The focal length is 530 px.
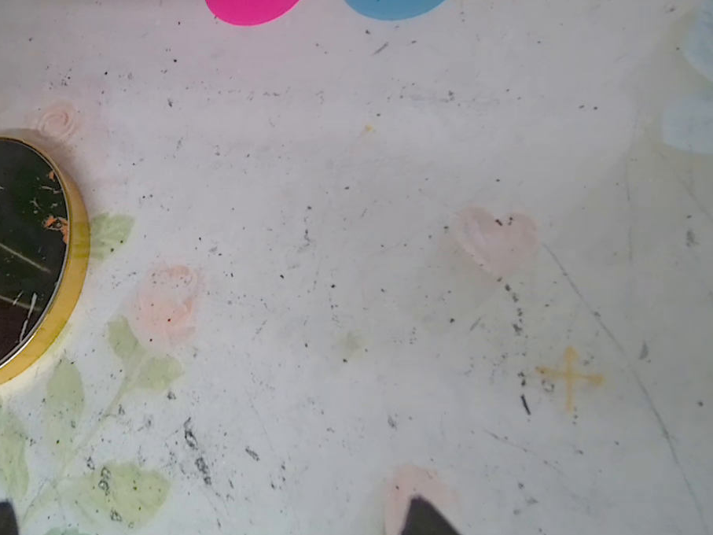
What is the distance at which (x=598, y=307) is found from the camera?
0.931 feet

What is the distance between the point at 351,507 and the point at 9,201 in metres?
0.25

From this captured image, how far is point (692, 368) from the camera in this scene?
0.908 ft

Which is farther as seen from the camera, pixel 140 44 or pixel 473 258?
pixel 140 44

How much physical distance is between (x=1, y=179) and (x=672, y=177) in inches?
14.41

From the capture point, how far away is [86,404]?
27.3 centimetres

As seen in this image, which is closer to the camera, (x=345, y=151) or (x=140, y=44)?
(x=345, y=151)

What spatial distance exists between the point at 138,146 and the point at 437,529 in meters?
0.29

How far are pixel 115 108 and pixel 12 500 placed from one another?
0.23m

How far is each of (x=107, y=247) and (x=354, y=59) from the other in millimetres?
185

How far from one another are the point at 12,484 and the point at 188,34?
282 mm

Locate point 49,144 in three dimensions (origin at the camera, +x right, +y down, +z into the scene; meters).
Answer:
(-0.207, -0.077, 0.316)

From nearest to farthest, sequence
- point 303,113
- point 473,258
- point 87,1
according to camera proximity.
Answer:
point 473,258
point 303,113
point 87,1

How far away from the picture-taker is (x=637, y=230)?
292 millimetres

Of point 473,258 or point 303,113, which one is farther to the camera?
point 303,113

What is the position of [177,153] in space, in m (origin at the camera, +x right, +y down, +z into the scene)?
(-0.111, -0.066, 0.310)

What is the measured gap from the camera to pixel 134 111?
0.32m

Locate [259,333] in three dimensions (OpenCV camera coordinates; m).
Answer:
(-0.053, 0.034, 0.282)

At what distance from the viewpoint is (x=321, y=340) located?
0.921 feet

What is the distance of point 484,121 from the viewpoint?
1.015 ft

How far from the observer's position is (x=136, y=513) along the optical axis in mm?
259

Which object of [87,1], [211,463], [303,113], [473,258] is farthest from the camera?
[87,1]

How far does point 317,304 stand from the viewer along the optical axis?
0.937 ft
